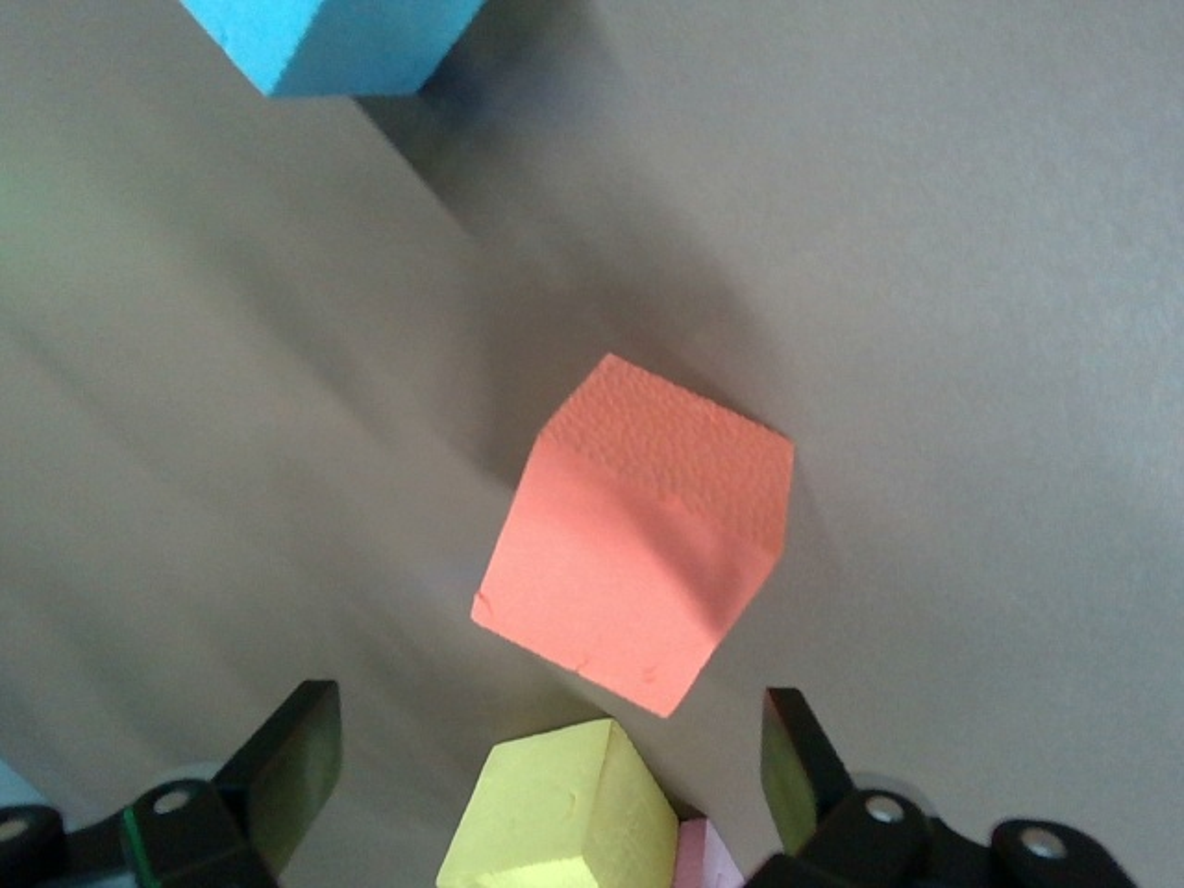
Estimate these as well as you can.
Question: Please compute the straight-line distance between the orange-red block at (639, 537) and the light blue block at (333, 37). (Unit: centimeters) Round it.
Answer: 12 centimeters.

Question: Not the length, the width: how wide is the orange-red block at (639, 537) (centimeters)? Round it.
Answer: 6 centimeters.

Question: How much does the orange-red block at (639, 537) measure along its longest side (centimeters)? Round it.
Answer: 8 centimeters.

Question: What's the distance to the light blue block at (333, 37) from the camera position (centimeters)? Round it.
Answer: 14 centimeters.

